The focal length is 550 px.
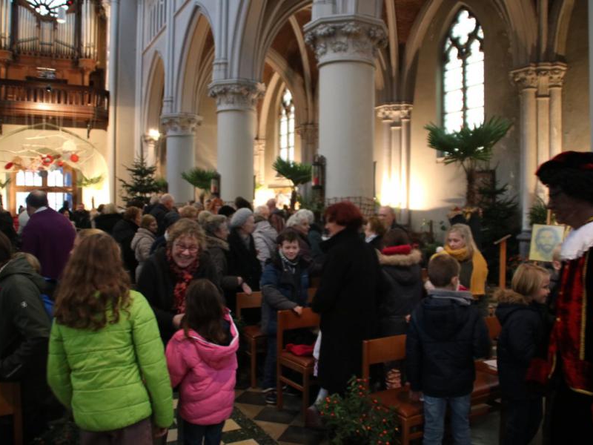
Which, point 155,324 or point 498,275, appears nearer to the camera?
point 155,324

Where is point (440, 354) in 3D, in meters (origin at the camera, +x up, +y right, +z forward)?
(-0.81, 0.89, 3.39)

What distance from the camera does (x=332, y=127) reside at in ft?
29.5

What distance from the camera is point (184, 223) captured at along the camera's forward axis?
363 cm

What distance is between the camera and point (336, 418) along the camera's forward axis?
11.8 ft

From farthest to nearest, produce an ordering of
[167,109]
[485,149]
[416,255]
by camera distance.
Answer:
[167,109] → [485,149] → [416,255]

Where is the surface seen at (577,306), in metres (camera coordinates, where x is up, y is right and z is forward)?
(-0.36, 1.21, 2.36)

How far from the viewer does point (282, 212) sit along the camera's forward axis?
9.32 m

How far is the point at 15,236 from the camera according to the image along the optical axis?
27.6 ft

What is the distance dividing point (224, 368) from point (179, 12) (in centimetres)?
1774

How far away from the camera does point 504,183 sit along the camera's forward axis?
561 inches

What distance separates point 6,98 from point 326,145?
59.1 feet

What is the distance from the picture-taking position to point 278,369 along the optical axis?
4881 millimetres

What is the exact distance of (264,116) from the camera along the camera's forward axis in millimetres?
25015

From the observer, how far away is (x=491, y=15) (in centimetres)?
1462

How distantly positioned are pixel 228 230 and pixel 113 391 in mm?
4567

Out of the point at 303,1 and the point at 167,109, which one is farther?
the point at 167,109

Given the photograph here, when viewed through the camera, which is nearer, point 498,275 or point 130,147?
point 498,275

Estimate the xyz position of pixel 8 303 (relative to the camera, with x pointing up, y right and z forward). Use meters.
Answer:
(-0.42, -1.47, 2.84)

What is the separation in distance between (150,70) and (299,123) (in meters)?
6.55

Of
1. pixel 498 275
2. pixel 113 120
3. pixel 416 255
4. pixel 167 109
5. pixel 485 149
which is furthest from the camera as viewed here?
pixel 113 120

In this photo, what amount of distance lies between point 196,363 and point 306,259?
2211 millimetres

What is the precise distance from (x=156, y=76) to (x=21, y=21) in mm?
7290
